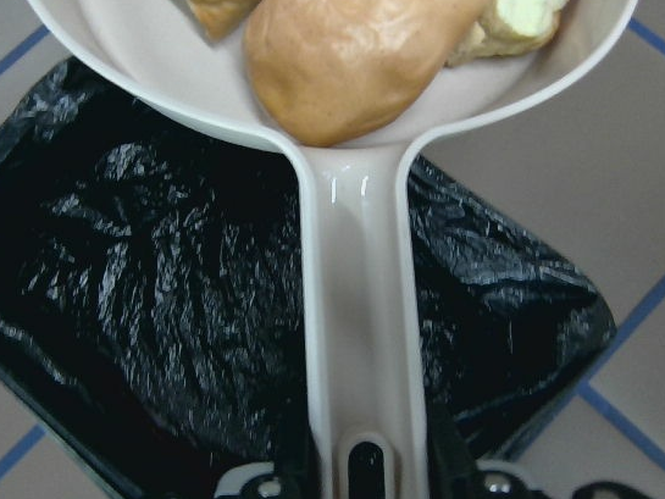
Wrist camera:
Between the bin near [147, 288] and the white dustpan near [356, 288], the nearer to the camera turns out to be the white dustpan.
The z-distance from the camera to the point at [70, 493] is 14.6 in.
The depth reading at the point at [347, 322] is 6.1 in.
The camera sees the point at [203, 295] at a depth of 14.8 in.
